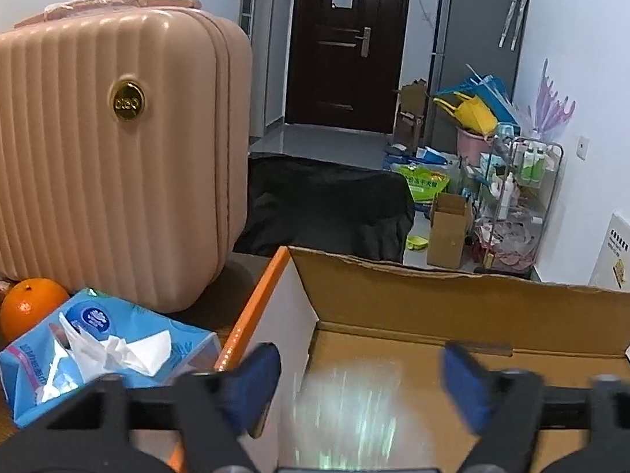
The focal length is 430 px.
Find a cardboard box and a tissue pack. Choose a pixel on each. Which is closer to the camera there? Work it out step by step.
Cardboard box: at (450, 215), depth ≈ 197.4 cm
Tissue pack: at (81, 338), depth ≈ 19.7 cm
Compare the depths: 19.7 < 197.4
Closer: tissue pack
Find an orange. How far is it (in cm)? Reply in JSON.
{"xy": [30, 301], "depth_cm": 24.2}
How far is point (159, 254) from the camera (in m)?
0.28
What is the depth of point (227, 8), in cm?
259.8
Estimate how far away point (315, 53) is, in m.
4.18
